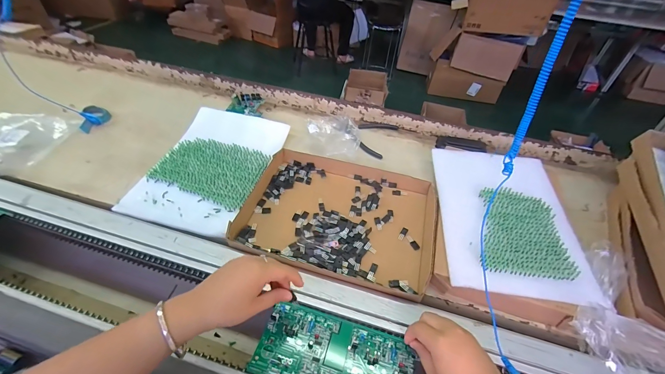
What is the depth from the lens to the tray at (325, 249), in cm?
52.1
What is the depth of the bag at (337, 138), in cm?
64.7
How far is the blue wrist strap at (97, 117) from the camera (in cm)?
67.0
